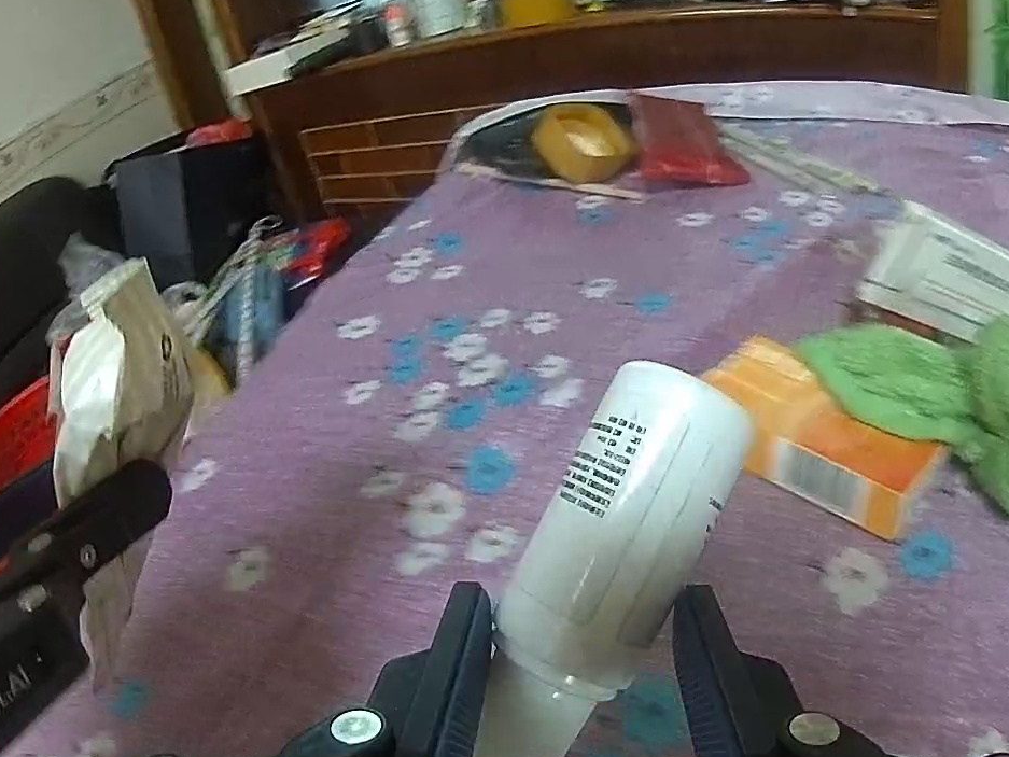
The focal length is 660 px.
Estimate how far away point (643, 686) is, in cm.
20.3
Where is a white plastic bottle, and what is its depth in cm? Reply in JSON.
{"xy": [643, 494], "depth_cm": 11.0}
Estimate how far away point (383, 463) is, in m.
0.303
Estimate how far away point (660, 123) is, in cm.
51.0
